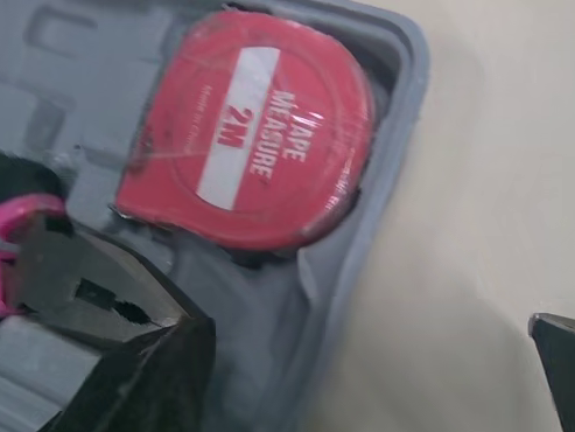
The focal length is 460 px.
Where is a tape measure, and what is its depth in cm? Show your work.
Location: (249, 160)
Opposite edges: (221, 244), (292, 23)
Apparent size = sqrt((292 - 221)^2 + (244 - 23)^2) = 232 px
True size ≈ 5.6 cm
Depth = focal length * true size / apparent size = 460 * 5.6 / 232 = 11.1 cm
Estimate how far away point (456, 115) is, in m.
0.13
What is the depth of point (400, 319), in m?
0.12
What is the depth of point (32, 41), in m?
0.14
